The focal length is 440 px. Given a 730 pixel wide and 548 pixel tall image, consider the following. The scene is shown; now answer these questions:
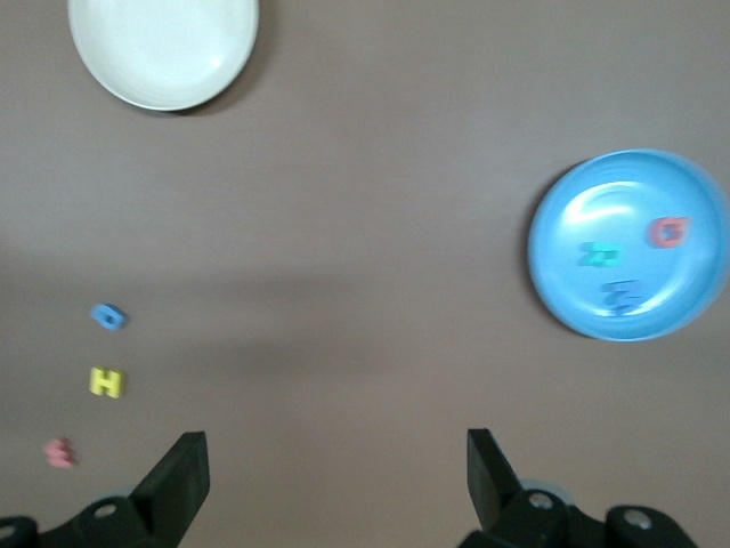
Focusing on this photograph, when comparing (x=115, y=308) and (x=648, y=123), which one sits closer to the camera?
(x=648, y=123)

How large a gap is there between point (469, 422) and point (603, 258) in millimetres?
235

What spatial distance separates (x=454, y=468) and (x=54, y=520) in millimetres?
510

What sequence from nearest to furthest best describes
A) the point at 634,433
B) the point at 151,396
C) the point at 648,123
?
1. the point at 648,123
2. the point at 634,433
3. the point at 151,396

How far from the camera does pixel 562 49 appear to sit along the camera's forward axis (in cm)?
45.7

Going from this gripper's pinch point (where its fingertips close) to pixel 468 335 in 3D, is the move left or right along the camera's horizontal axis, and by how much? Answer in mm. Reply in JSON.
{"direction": "right", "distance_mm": 124}

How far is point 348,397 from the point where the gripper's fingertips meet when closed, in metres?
0.359

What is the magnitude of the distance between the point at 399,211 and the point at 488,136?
0.407ft

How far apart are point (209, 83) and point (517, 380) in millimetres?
471

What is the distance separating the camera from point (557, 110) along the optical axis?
0.464 metres

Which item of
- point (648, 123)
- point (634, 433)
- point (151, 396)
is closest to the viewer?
point (648, 123)

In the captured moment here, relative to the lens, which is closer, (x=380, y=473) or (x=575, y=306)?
(x=575, y=306)

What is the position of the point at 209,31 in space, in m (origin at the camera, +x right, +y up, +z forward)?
(-0.171, 0.264, 0.473)

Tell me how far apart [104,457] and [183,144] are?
1.294 feet

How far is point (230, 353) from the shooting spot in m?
0.516

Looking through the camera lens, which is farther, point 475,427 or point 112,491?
point 112,491

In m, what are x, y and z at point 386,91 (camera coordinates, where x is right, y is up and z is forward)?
(0.020, 0.198, 0.473)

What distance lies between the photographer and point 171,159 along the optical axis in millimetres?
496

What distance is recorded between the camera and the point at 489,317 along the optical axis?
0.492 metres

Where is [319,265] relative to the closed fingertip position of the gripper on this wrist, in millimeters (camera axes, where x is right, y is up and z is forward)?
(-43, 71, 334)

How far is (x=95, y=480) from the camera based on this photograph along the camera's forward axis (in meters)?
0.547

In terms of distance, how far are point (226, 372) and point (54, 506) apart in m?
0.294

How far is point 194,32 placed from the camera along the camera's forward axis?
1.556 ft

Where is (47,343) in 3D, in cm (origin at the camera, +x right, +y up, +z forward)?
(-38.8, -8.1, 53.0)

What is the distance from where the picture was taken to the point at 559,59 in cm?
45.8

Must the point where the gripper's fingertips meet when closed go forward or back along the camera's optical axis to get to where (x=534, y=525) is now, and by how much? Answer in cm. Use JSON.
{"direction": "back", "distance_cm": 6.8}

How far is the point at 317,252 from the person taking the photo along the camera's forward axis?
1.630ft
